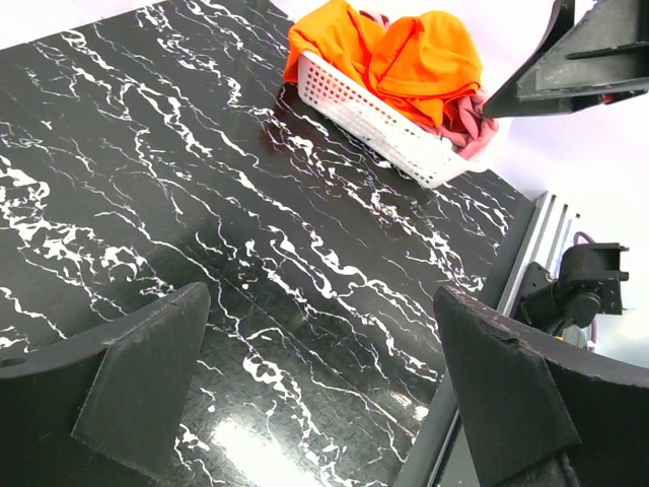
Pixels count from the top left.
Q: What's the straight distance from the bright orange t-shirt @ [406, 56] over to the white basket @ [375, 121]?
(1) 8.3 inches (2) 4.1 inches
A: (2) 4.1 inches
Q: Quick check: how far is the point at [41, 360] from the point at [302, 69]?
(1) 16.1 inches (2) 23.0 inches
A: (2) 23.0 inches
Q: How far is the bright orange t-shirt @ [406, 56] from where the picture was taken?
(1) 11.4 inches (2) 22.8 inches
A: (2) 22.8 inches
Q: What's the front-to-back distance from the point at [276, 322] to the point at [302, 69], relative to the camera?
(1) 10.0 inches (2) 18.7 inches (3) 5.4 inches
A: (3) 5.4 inches
